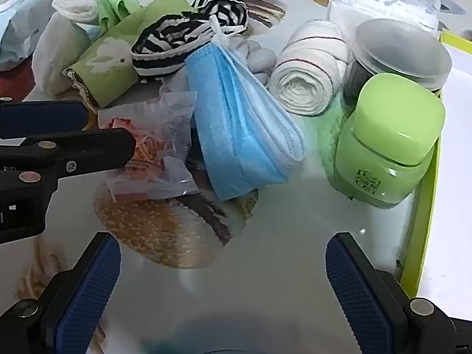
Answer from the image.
Operator: Should the green cloth near (x=103, y=74) go left or right if it is to be horizontally centred in this photo?
Robot: right
Operator: To bring the green cloth near (x=103, y=74) to the blue mask, is the motion to the right or to the left in the image?
Robot: right
Operator: Please state whether the green cloth near (x=103, y=74) is down or up from the blue mask in the image frame.
Robot: up
Operator: Would the blue mask turn out narrow enough for fingers spreading to 5.9 cm? (yes/no)
Robot: yes
